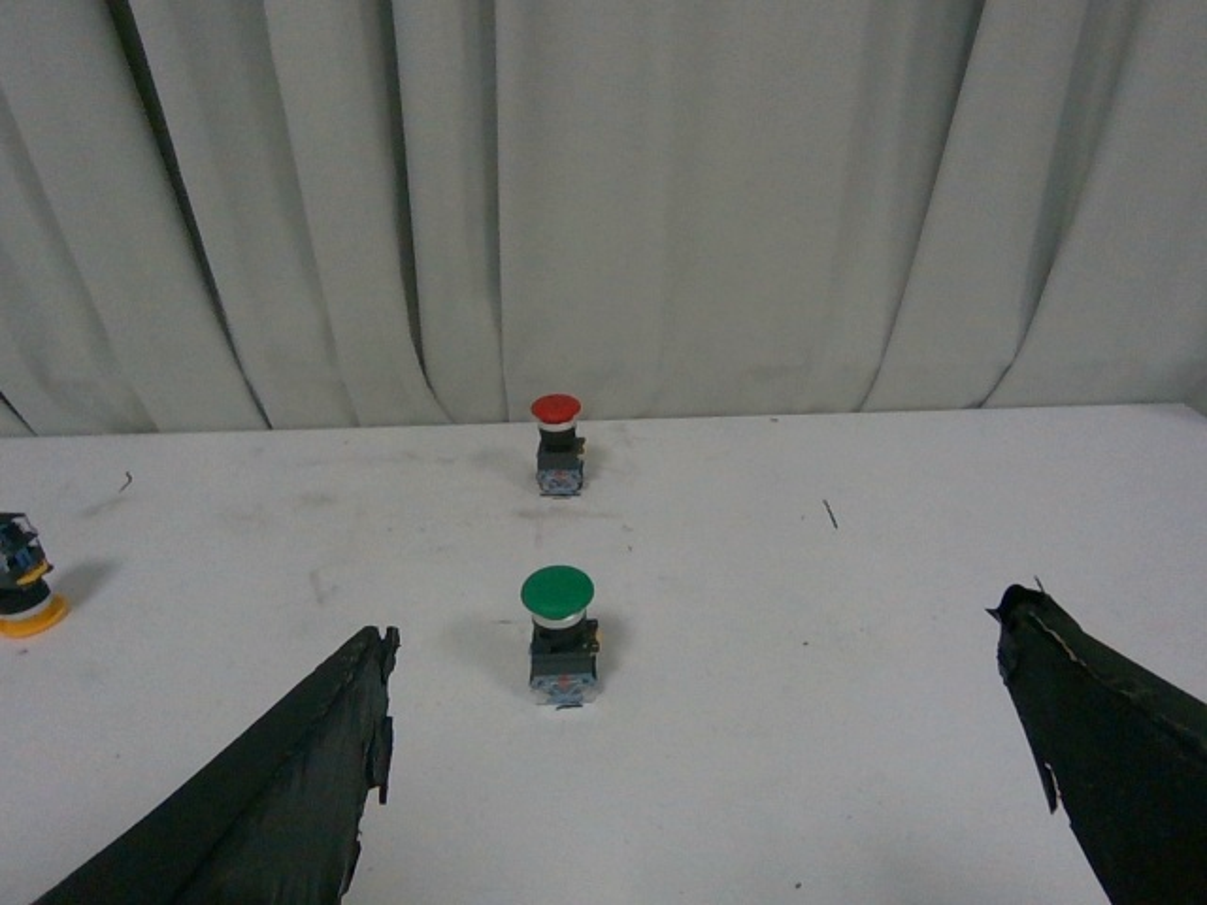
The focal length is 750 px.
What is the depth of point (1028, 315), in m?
0.65
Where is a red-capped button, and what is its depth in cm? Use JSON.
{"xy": [551, 410], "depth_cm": 57.0}
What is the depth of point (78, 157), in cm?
54.7
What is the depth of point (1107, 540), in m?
0.54
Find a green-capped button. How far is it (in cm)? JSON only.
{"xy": [555, 592], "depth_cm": 38.9}
